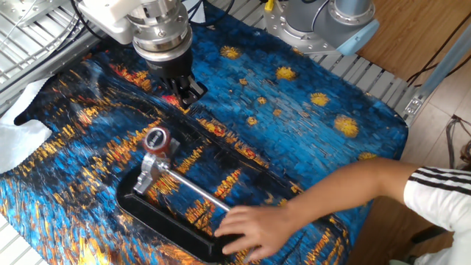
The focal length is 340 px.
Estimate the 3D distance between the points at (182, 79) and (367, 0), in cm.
48.9
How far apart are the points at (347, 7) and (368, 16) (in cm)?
6.4
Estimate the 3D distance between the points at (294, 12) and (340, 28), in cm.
16.1
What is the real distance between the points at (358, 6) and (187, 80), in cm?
47.7
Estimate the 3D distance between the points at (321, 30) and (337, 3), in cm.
10.5
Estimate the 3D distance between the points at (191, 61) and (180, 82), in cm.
4.3
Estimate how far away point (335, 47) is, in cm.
90.8
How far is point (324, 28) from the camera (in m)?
0.898
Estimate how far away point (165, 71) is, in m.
0.517
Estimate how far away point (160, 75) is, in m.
0.530
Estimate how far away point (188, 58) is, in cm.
52.4
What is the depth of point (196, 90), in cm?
55.8
